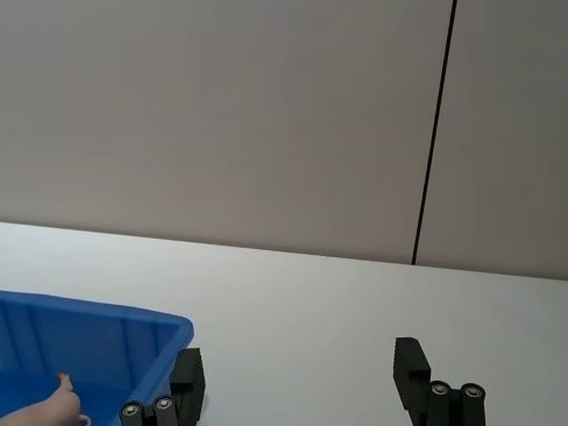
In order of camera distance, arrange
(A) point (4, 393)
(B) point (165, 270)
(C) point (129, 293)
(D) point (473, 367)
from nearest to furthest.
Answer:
(A) point (4, 393) → (D) point (473, 367) → (C) point (129, 293) → (B) point (165, 270)

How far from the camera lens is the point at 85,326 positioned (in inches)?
12.96

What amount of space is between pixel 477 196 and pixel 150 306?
1.241ft

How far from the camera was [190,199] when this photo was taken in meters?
0.587

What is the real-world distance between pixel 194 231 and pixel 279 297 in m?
0.177

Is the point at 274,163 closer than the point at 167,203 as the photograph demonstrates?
Yes

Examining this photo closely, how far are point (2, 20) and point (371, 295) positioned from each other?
0.525 m

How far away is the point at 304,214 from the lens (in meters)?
0.568

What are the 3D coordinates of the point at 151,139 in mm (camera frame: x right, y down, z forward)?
(-161, -90, 566)

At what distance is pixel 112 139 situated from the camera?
575 mm

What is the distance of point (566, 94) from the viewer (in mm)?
465

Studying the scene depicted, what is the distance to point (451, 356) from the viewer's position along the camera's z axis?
0.400 meters

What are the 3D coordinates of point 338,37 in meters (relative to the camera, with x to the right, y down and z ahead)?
(0.056, -0.182, 0.488)

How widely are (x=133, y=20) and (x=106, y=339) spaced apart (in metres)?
0.360

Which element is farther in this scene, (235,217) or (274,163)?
(235,217)

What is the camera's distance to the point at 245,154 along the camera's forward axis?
55.3cm

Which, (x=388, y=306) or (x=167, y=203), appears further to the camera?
(x=167, y=203)

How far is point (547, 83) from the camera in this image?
46.5 centimetres

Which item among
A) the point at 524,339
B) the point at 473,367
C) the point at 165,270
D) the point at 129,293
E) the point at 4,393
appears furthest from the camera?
the point at 165,270

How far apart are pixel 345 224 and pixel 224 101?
0.203 meters

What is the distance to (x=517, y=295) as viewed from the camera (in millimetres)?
499

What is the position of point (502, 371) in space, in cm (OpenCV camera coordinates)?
(18.7, 13.6, 38.2)

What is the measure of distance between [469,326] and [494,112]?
0.737 ft
